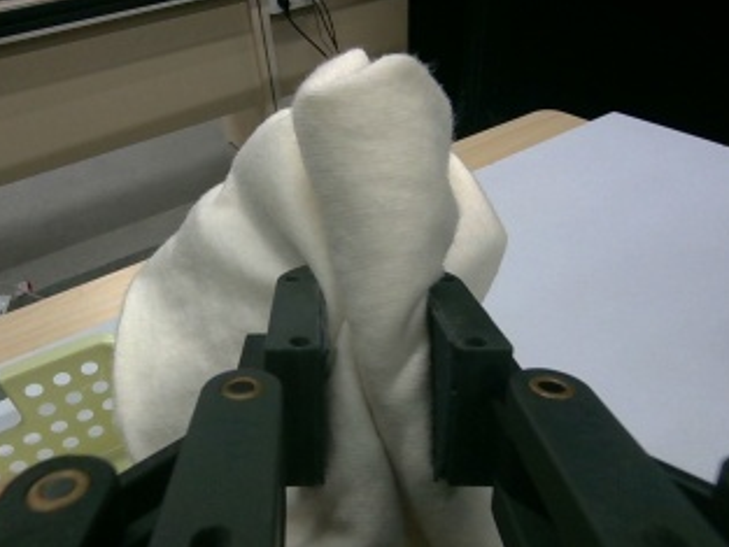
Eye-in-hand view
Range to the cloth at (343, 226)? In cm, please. 9.0 centimeters
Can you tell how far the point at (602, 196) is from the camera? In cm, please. 49.9 centimeters
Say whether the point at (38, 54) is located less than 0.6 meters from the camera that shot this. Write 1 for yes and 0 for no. 0
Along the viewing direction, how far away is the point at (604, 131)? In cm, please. 60.2 centimeters
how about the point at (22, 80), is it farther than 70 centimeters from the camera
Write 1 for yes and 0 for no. 1
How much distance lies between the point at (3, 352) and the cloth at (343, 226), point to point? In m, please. 0.449 meters
